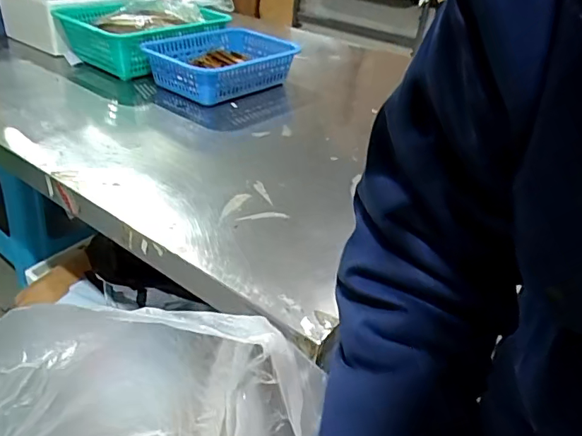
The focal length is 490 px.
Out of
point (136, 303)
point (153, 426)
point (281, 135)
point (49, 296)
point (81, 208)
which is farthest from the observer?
point (49, 296)

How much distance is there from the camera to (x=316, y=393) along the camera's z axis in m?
0.41

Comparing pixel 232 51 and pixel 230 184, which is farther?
pixel 232 51

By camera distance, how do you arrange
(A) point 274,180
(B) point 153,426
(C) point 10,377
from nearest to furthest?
(C) point 10,377 < (B) point 153,426 < (A) point 274,180

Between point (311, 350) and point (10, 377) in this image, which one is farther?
point (311, 350)

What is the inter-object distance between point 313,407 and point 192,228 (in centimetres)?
28.0

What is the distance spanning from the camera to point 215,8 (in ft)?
3.50

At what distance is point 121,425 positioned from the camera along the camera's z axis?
46.8 cm

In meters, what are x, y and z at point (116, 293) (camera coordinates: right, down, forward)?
(-0.345, 0.151, 0.954)

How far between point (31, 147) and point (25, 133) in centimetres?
4.8

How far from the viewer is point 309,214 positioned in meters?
0.66

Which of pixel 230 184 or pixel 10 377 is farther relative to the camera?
pixel 230 184

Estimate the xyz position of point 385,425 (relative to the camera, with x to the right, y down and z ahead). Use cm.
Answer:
(6.0, 13.2, 31.2)

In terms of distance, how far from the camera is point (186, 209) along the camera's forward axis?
63.3 cm

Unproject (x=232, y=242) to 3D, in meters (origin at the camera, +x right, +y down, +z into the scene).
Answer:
(-0.072, 0.030, 0.595)

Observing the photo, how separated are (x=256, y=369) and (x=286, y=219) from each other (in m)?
0.28

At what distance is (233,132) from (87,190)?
277 millimetres

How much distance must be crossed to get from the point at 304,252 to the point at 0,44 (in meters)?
0.84

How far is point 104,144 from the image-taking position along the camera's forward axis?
739 millimetres

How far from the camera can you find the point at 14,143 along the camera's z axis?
0.69 m

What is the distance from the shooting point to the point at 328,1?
1.81m

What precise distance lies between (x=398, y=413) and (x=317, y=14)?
239.6 cm

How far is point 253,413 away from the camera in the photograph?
0.40 metres
